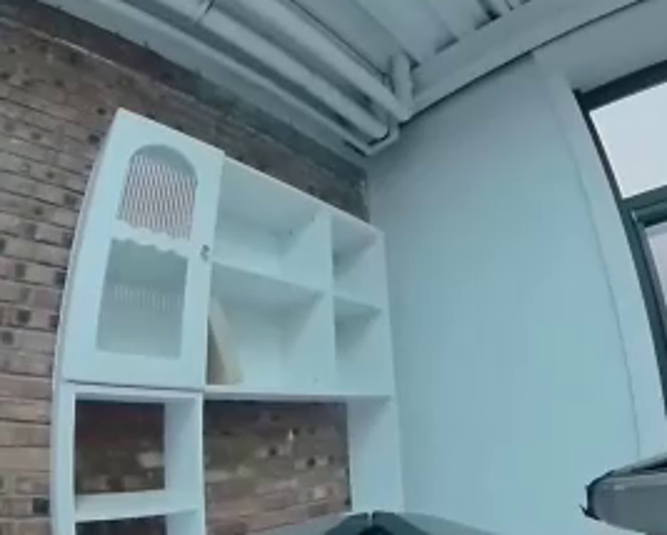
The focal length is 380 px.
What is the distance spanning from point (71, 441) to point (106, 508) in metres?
0.18

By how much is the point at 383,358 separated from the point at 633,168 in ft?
4.45

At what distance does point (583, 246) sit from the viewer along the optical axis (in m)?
1.20

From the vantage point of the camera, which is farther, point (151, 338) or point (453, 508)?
point (453, 508)

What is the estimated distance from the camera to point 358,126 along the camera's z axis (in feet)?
5.79

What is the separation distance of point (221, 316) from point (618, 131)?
5.933 feet

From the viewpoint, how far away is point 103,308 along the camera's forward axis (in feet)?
2.48

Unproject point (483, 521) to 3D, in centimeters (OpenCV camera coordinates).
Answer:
(54.2, 92.8, 112.4)

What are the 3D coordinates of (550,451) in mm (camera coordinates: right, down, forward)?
(738, 615, 1058)

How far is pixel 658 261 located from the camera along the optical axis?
3.970 feet

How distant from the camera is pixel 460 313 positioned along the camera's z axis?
145.2 centimetres

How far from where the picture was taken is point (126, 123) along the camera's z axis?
88.1 centimetres

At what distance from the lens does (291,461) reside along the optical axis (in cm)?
125.1

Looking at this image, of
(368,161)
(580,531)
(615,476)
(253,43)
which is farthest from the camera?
(368,161)

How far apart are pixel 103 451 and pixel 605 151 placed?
2174 millimetres

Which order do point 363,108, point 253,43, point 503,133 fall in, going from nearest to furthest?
point 253,43, point 503,133, point 363,108

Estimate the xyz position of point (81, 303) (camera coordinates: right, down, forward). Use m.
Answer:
(-0.506, 0.059, 0.693)

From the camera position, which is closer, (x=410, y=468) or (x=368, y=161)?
(x=410, y=468)

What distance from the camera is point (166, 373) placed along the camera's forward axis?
76.6cm

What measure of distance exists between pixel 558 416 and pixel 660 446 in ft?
1.16

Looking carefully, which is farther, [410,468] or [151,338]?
[410,468]

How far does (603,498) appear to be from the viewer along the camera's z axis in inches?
5.22

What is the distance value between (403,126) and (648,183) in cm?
122.7
